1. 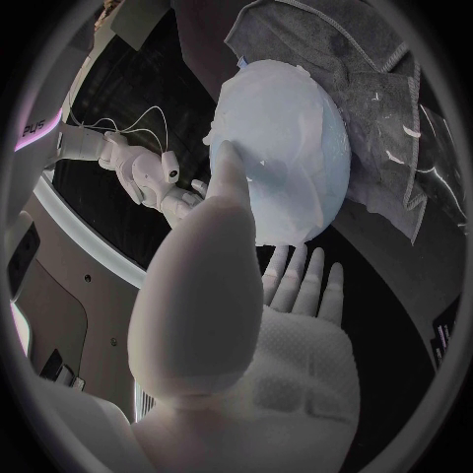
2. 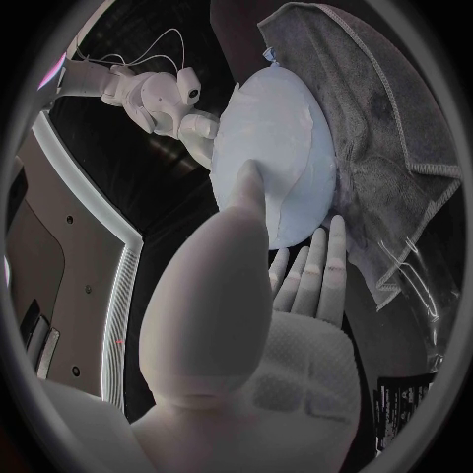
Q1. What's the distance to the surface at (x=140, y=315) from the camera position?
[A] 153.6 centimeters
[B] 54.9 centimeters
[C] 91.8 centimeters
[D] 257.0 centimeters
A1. C

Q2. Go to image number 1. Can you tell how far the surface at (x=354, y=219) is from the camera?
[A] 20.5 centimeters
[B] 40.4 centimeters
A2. A

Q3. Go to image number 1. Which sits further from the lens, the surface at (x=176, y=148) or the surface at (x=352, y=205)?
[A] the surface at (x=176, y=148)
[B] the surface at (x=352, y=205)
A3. A

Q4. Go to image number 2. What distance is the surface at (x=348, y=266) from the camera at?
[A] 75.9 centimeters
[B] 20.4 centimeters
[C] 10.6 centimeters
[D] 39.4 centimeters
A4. B

